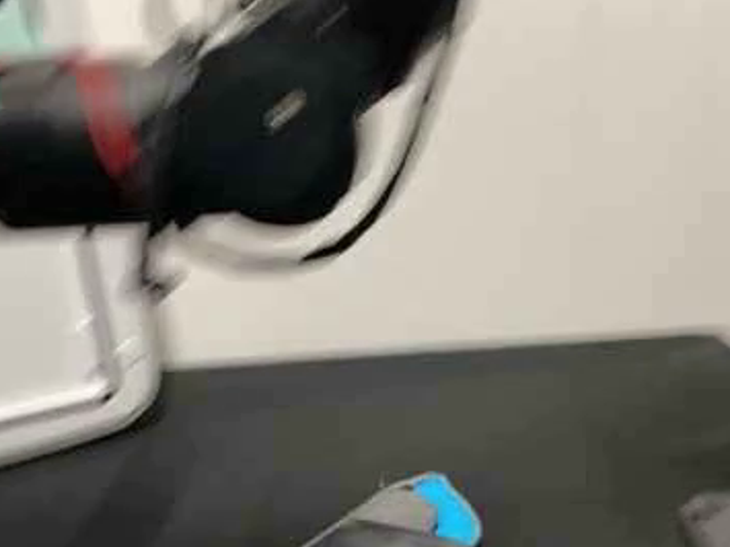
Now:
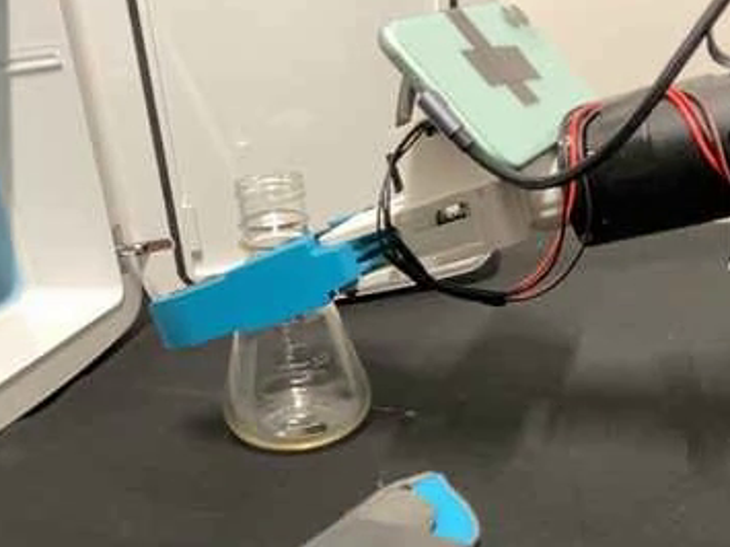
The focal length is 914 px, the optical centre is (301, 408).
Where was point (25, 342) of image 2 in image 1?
out of view
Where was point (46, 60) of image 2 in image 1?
out of view
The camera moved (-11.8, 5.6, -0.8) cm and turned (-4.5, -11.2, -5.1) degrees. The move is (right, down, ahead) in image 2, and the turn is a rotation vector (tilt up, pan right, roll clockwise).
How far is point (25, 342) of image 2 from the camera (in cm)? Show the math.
Match in image 1: out of view, so can't triangulate
Depth by eye ≈ 59.9 cm
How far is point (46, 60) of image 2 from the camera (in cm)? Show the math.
Match in image 1: out of view, so can't triangulate
Depth by eye ≈ 60.5 cm
